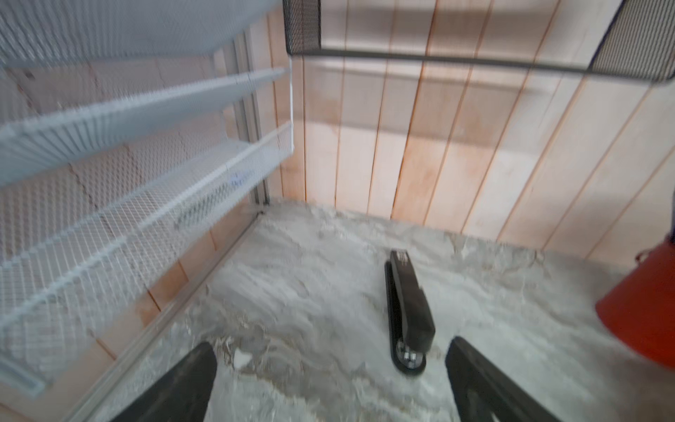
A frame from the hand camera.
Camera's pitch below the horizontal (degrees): 35
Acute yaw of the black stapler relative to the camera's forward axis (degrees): 1
